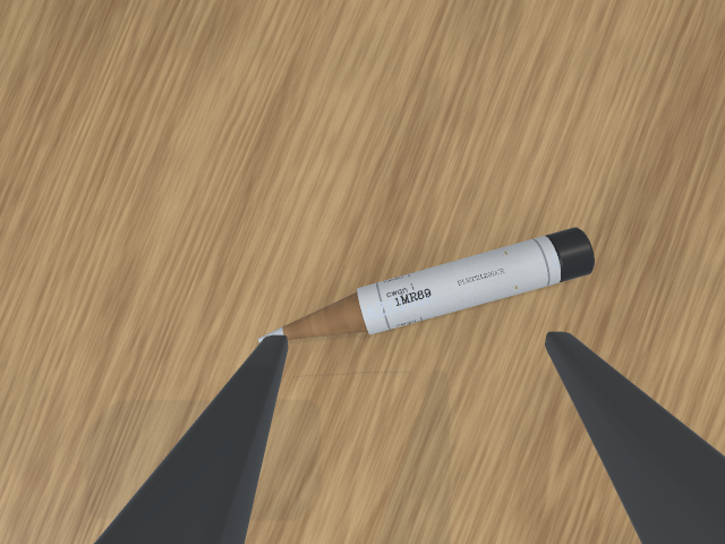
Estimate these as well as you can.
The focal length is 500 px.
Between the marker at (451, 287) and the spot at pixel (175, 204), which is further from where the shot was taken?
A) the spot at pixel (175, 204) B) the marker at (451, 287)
A
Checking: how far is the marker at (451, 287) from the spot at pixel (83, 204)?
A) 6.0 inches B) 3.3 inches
A
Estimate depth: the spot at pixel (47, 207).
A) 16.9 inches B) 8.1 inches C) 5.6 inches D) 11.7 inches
B
